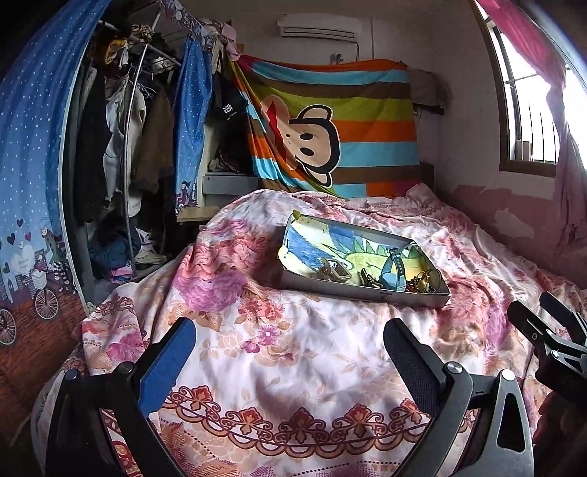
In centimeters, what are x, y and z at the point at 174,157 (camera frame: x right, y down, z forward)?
(-57.0, -48.8, 93.7)

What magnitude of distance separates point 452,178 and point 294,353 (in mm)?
2007

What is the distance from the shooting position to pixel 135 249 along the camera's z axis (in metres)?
0.94

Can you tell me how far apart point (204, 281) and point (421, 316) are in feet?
1.27

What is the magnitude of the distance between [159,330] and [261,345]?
0.400ft

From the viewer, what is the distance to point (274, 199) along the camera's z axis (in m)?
0.77

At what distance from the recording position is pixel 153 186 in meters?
0.83

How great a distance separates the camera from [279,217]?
2.007 feet

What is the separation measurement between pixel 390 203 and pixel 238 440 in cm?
167.6

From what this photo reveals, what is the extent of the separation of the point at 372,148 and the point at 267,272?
1645mm

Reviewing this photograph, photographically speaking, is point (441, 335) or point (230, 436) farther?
point (441, 335)

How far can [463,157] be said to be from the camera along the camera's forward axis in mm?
1293

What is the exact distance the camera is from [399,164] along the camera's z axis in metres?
1.61

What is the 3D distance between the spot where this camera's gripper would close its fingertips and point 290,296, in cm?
20.9

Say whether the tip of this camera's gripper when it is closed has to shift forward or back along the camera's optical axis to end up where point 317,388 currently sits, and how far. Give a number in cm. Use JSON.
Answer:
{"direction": "forward", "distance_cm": 7.0}

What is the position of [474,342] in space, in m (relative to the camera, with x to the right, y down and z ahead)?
(0.286, 0.135, 0.244)

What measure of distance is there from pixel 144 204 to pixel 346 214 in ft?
3.66

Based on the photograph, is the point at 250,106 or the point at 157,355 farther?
the point at 250,106

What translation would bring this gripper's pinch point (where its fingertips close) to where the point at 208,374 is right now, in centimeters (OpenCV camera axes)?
(-8.1, 8.3, 6.3)

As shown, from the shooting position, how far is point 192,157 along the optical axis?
1.03 metres

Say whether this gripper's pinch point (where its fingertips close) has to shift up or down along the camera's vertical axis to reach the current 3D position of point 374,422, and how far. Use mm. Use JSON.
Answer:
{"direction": "down", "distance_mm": 103}

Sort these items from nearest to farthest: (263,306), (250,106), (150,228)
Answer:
(263,306) → (150,228) → (250,106)

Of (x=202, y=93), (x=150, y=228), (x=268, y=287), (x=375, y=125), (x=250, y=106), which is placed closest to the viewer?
(x=268, y=287)

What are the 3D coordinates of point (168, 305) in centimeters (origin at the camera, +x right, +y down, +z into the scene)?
(-15.3, 6.2, 25.0)

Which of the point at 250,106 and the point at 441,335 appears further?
the point at 250,106

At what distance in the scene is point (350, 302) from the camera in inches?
14.09

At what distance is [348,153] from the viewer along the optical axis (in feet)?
5.29
